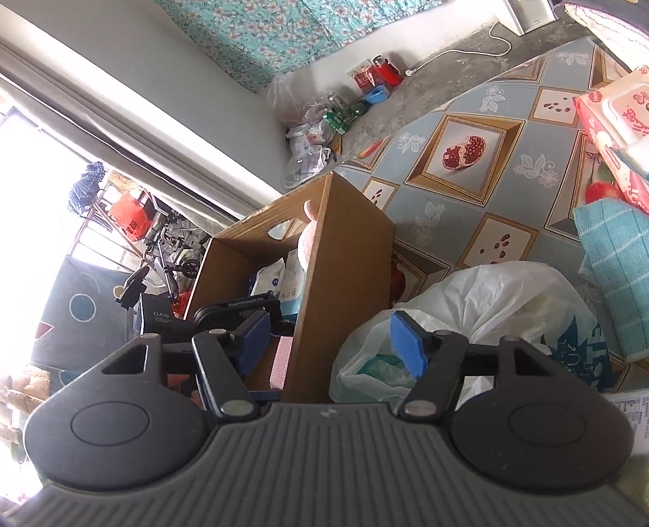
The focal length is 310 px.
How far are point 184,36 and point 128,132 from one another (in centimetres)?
71.6

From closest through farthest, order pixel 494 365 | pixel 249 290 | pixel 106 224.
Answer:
pixel 494 365
pixel 249 290
pixel 106 224

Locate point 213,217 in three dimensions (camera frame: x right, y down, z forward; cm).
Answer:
(-66.1, -26.6, 175.4)

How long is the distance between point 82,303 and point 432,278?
8.587 ft

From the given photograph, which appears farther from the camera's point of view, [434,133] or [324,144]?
[324,144]

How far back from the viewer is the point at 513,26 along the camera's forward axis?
937 mm

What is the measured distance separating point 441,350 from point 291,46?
6.039ft

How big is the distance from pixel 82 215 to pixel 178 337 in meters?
2.384

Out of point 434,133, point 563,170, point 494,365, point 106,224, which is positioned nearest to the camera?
point 494,365

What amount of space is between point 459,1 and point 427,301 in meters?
1.734

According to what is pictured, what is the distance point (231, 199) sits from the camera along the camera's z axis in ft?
5.586

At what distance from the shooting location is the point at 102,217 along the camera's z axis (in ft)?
7.022

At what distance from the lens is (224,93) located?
5.058ft

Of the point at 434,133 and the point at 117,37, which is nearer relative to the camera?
the point at 434,133

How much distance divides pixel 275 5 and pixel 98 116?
110.1cm

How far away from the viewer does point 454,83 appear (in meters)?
1.164

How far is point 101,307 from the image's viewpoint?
2.034 m

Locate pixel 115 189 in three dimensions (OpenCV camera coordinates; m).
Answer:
(-1.890, -0.636, 2.290)

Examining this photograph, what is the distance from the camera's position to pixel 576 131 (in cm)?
24.1

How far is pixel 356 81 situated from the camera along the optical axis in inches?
63.33

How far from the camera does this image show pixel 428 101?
125.0cm

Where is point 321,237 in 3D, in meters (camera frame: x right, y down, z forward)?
(-0.003, -0.025, 0.294)

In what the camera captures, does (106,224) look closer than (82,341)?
No
